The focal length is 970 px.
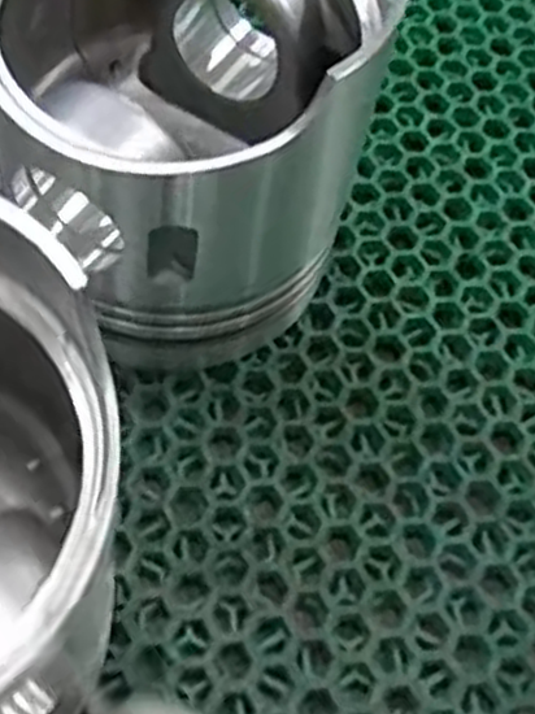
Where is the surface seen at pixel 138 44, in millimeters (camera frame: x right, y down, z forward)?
(-40, -98, 297)

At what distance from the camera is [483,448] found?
0.290 m

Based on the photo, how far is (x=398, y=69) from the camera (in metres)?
0.362

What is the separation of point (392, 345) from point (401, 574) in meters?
0.071

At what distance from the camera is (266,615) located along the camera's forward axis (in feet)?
0.849

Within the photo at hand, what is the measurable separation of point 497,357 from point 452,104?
106 mm

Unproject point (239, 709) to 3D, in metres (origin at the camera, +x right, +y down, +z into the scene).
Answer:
(-0.007, 0.088, 0.248)

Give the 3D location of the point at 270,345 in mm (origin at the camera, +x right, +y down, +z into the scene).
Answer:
(1, -3, 296)

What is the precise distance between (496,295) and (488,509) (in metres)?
0.073

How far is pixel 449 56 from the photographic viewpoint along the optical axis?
1.209 feet

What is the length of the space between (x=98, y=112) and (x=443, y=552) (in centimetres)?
14.9

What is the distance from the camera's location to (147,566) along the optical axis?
26.1 centimetres

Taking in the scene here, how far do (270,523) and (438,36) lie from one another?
20.7cm

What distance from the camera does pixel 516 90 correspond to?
0.364 meters

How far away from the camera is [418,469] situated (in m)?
0.284

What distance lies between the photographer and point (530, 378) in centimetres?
30.2

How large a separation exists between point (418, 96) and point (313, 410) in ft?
0.446

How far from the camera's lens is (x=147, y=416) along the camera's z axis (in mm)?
282

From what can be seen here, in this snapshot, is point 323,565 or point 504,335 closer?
point 323,565

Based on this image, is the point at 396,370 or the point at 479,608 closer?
the point at 479,608

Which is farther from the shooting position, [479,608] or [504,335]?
[504,335]
